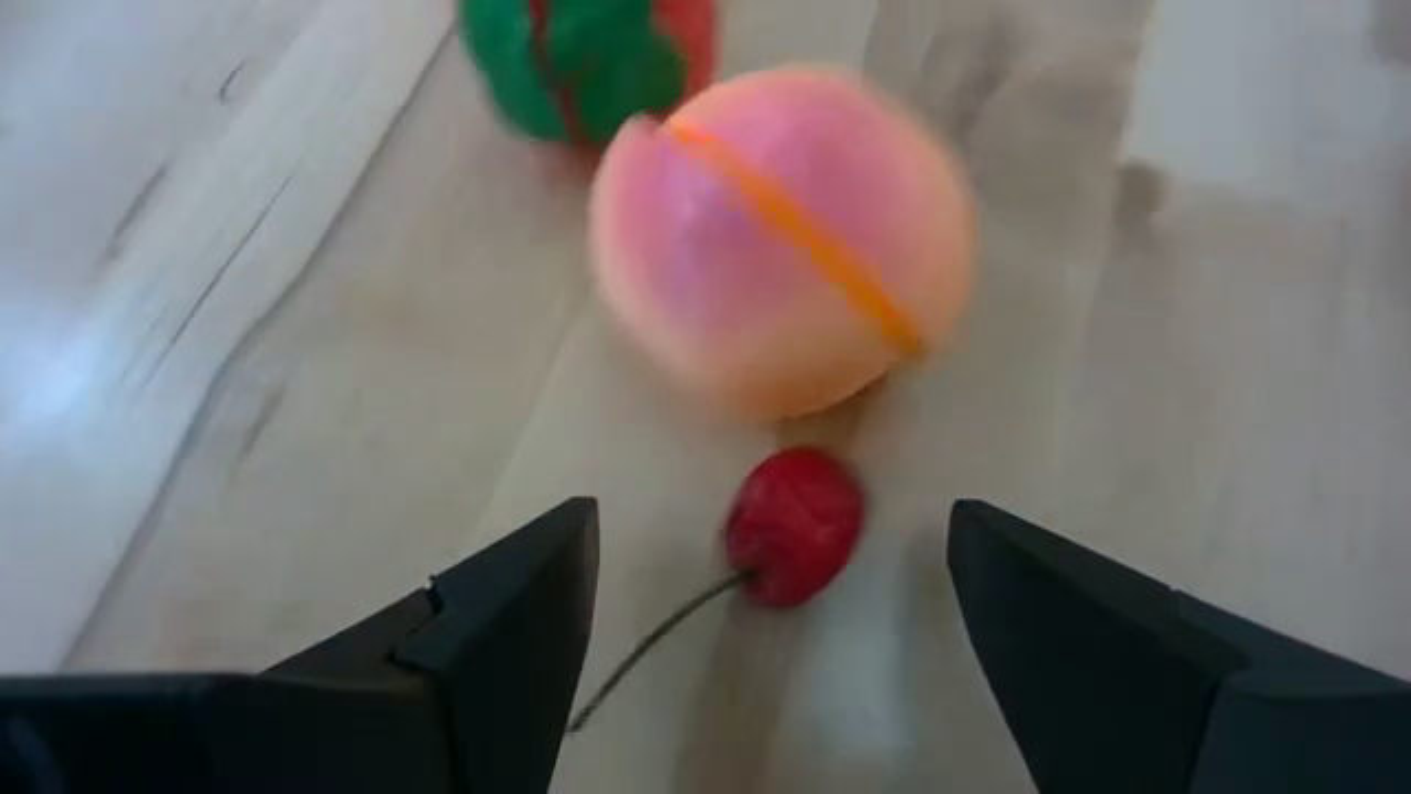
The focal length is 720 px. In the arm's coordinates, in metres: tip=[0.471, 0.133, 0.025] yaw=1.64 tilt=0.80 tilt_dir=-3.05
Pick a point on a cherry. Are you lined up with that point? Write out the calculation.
Cherry: at (796, 523)
Where the gripper would land, going straight down: (777, 528)
Offset right in the picture ≈ 0.003 m
Offset up in the picture ≈ -0.001 m
Picture right, in the arm's axes = (cos(yaw), sin(yaw)) = (cos(1.64), sin(1.64)) = (-0.069, 0.998)
Picture up, in the arm's axes = (-sin(yaw), cos(yaw)) = (-0.998, -0.069)
Move = offset right * picture right + offset up * picture up = 0.003 * (-0.069, 0.998) + (-0.001) * (-0.998, -0.069) = (0.001, 0.003) m
New position = tip + move = (0.471, 0.133) + (0.001, 0.003) = (0.472, 0.136) m
Distance to move = sqrt(0.001^2 + 0.003^2) = 0.003 m
Lined up (within 0.02 m)? 0.003 < 0.02, so yes
